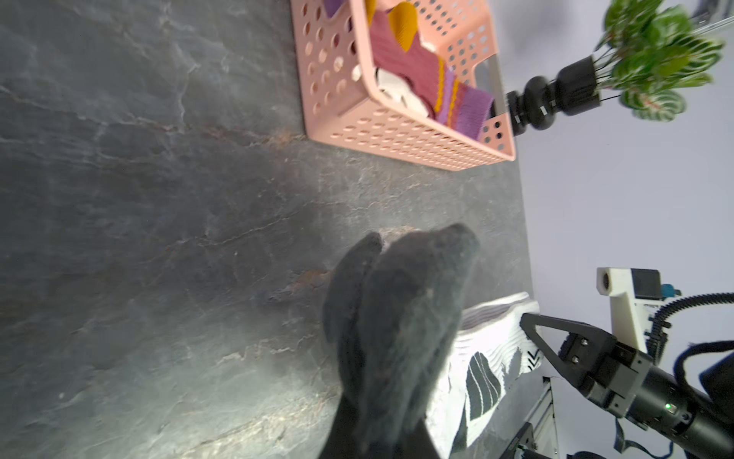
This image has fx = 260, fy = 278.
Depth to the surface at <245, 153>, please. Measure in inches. The surface at <245, 153> sits about 6.8 inches away.
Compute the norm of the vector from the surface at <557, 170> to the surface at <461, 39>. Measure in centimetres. Estimated: 47.5 centimetres.
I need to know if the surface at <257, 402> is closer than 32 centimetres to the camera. Yes.
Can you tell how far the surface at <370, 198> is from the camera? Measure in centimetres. Close to 25.8 centimetres.
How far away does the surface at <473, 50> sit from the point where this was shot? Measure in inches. 14.8 inches from the camera.
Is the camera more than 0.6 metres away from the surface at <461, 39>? No.
